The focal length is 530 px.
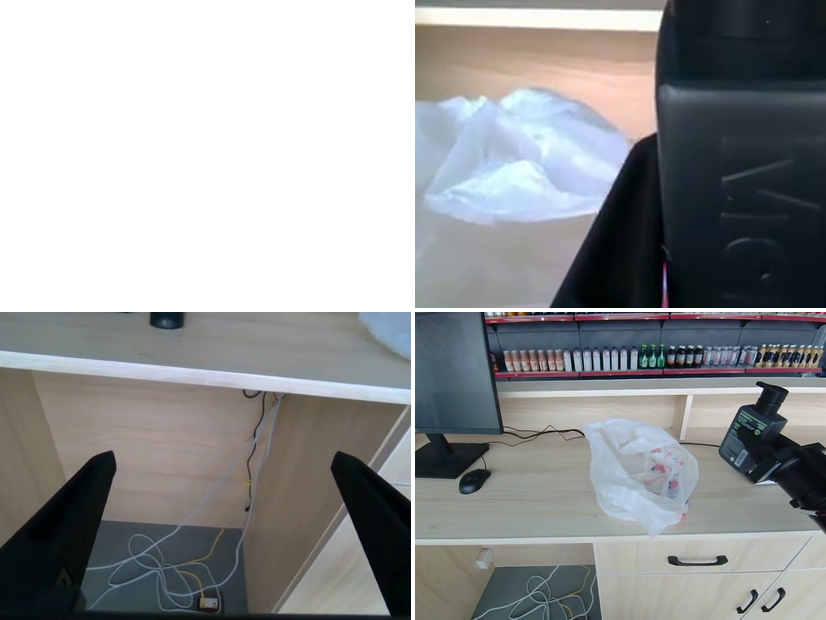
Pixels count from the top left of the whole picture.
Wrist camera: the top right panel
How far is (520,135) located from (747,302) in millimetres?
257

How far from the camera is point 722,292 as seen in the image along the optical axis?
0.300 ft

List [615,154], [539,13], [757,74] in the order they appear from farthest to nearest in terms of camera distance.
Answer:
[539,13] → [615,154] → [757,74]

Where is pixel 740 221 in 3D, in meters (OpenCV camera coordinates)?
(0.019, 0.011, 0.083)

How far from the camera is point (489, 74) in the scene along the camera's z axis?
74.3 cm

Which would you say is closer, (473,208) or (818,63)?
(818,63)

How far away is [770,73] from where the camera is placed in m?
0.07

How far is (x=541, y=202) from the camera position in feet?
1.03

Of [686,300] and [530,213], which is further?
[530,213]

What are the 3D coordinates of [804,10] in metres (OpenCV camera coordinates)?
(0.028, -0.022, 0.077)

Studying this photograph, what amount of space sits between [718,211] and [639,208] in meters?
0.02

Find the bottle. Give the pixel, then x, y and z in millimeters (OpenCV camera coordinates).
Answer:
(773, 202), at (24, 8, 80)

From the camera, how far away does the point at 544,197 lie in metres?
0.31

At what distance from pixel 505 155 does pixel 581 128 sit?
0.170 ft

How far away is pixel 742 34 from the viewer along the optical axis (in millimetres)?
81

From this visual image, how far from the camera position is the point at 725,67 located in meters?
0.08

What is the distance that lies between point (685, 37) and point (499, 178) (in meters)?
0.25

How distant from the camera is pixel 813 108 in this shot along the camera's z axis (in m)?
0.07
